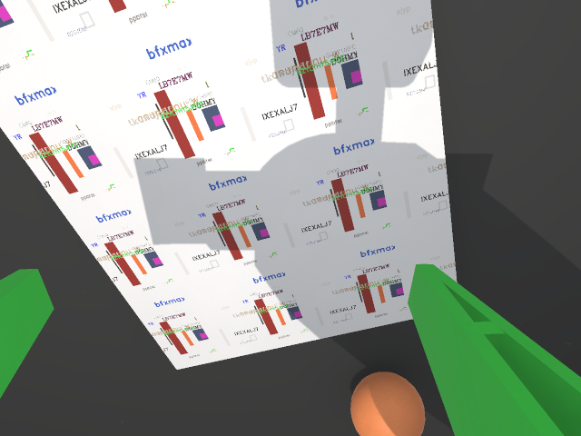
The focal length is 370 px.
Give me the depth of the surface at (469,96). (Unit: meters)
Approximately 0.151 meters.

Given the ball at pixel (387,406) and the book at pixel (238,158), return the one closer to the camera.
Closer: the book

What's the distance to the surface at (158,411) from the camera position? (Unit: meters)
0.262 meters.

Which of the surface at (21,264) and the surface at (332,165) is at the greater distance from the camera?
The surface at (21,264), it's more distant.

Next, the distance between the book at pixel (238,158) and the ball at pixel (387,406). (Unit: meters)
The distance is about 0.161 meters.

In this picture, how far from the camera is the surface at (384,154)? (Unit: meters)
0.154 meters.

